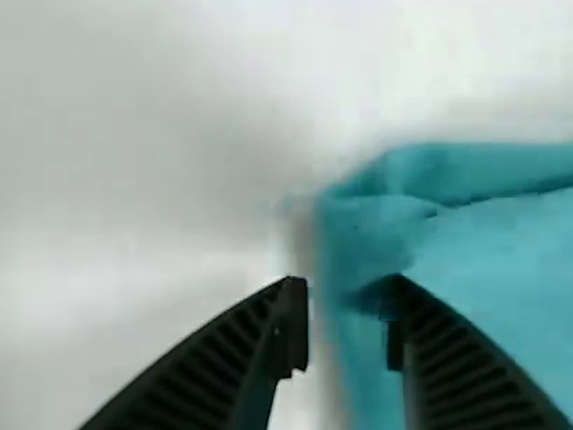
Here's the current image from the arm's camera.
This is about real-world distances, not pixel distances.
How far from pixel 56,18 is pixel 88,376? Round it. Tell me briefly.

Somewhere around 0.08 metres.

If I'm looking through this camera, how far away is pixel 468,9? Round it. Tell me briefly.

Its depth is about 0.13 metres.

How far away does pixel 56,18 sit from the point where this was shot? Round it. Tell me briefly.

About 0.14 metres.

